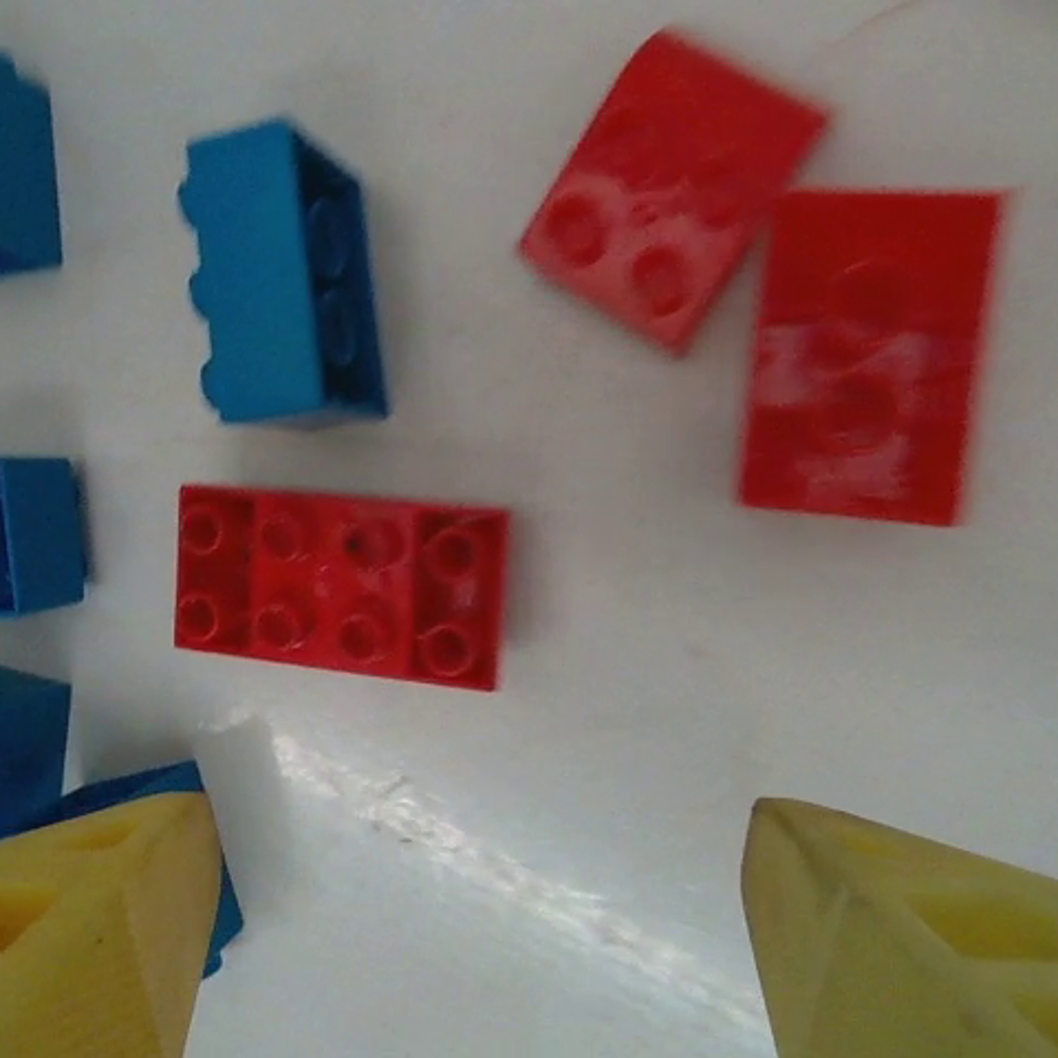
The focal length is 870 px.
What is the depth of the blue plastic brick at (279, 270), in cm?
14.0
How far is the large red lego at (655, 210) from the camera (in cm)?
13.8
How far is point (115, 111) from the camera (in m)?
0.18
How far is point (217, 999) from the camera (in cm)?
19.0
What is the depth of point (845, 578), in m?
0.15
